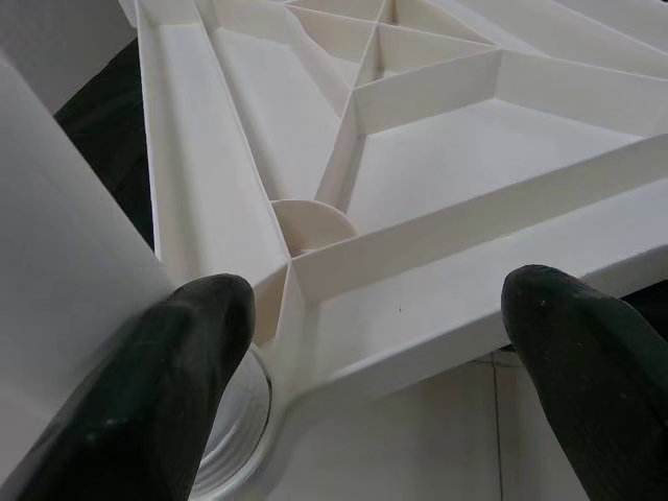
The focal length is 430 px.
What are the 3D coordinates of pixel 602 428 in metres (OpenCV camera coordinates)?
(0.042, 0.028, 0.067)

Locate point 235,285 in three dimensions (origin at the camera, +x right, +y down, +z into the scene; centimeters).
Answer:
(-2.1, 0.7, 9.0)

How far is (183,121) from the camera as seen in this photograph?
9.54 inches

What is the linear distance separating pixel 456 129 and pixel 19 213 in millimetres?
211

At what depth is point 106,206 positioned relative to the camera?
7.0cm

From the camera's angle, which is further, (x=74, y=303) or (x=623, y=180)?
(x=623, y=180)

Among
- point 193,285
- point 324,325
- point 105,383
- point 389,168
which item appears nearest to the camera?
point 105,383

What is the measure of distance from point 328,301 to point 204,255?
53mm

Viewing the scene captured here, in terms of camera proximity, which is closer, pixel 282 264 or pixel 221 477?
pixel 221 477

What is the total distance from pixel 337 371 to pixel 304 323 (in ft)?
0.089

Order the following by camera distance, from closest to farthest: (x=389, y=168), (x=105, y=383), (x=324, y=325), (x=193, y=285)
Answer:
(x=105, y=383)
(x=193, y=285)
(x=324, y=325)
(x=389, y=168)

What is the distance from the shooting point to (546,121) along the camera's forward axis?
22.2 centimetres

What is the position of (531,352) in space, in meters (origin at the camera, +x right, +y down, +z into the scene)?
(0.041, 0.021, 0.088)

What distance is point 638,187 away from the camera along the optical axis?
0.172 metres

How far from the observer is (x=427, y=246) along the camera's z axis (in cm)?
16.1

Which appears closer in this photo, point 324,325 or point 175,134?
point 324,325

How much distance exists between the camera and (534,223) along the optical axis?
168mm

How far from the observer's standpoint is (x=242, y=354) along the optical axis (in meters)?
0.093

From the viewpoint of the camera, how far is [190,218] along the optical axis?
18.4cm

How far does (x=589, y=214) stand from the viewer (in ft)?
0.547

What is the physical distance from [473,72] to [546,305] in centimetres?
18.8

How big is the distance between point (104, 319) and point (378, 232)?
10.2 centimetres

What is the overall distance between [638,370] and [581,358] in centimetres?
1.1
